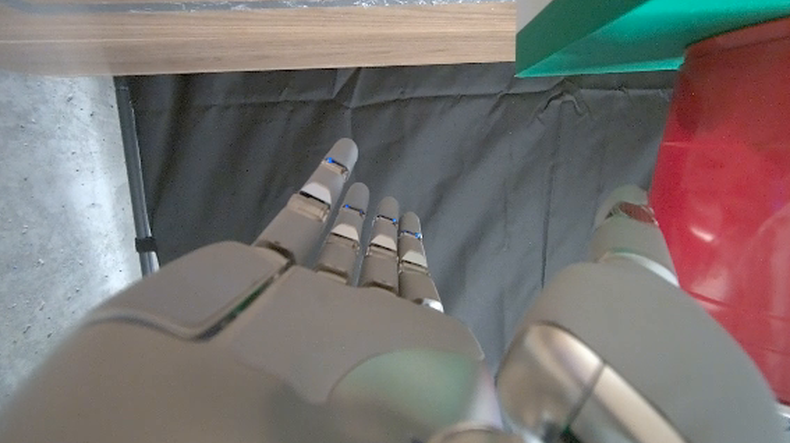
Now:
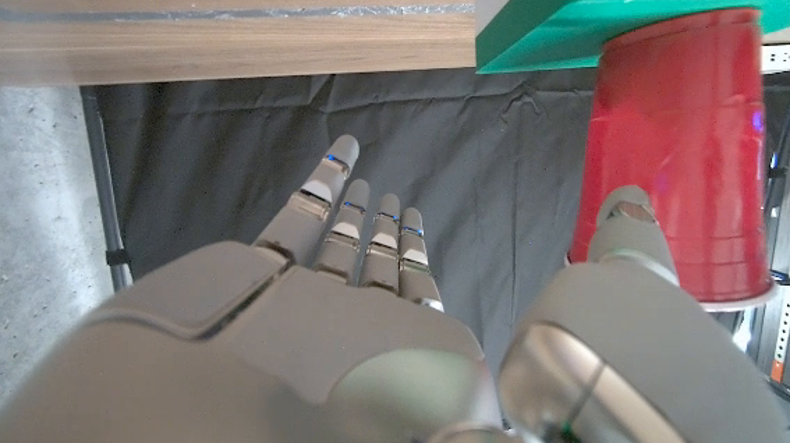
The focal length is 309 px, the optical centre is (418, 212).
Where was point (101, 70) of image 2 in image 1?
[128, 61]
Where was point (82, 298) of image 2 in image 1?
[114, 282]
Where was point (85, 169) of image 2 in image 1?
[118, 158]
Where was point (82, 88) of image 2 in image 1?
[116, 78]
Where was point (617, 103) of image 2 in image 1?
[708, 126]
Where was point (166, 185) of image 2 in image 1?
[192, 177]
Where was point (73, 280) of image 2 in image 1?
[105, 265]
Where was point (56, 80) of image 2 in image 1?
[92, 70]
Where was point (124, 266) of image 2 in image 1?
[152, 254]
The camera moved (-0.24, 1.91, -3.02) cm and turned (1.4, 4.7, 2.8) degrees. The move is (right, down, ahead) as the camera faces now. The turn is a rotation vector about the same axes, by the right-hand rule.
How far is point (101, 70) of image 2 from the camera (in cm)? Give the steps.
In image 1: (128, 61)
Lens distortion: small, but non-square pixels can throw off triangulation
Estimated depth ≈ 40.5 cm
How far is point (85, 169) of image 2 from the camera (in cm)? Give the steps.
In image 1: (118, 158)
Lens distortion: small
With the camera's turn undone = (118, 158) rotated by (-1.4, -4.7, -2.8) degrees = (63, 178)
Disparity in x = 63 − 85 = -22 px
Pixels from centre = 63 − 418 = -355 px
Depth = (focal length × move right − pixels from centre × move ahead) ÷ disparity = (309 × (-0.24) − (-355) × (-3.02)) ÷ (-22) = (-74.16 − 1072.1) ÷ (-22) = -1146.26 ÷ (-22) = 52.1 cm
